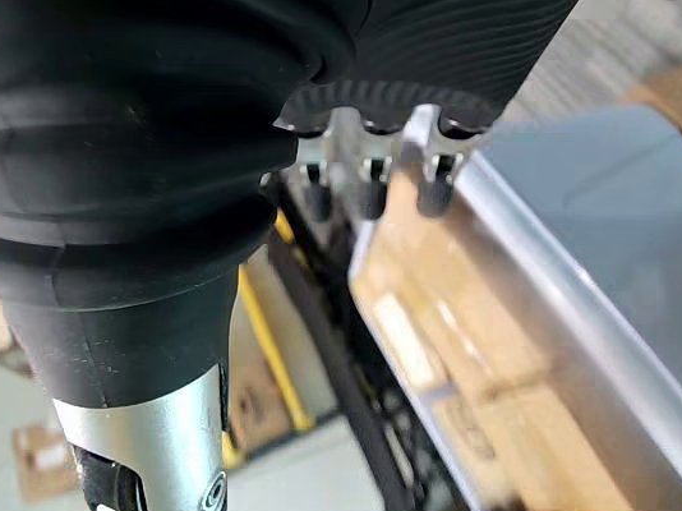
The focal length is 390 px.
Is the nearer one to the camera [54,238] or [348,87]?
[54,238]

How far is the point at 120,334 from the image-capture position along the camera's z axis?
0.064 meters

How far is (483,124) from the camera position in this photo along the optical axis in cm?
13.0

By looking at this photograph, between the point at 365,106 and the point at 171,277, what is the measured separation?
0.253 ft

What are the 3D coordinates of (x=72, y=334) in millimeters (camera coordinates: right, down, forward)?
(-45, 13, 62)

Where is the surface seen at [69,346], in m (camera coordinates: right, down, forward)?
(-0.046, 0.016, 0.063)

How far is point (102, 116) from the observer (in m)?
0.046

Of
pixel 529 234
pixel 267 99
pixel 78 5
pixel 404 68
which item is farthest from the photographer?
pixel 529 234

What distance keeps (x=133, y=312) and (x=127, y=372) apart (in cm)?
1.5

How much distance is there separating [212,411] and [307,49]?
82 mm

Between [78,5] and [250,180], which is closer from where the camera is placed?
[78,5]

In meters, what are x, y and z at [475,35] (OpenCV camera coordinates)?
(0.029, -0.048, 0.086)

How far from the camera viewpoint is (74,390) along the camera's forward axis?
0.225ft

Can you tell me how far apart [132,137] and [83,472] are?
8.4cm

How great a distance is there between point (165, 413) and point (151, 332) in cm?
2.5

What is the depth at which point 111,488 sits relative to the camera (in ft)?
0.284

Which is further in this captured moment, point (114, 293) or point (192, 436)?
point (192, 436)

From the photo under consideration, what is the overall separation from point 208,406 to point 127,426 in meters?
0.018

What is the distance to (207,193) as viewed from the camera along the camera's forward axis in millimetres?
61

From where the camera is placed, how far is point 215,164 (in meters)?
0.058

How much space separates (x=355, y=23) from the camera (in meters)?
0.073

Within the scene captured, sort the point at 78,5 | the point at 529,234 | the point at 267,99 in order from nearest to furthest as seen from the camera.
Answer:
the point at 78,5 → the point at 267,99 → the point at 529,234

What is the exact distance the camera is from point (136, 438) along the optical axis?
3.18 inches
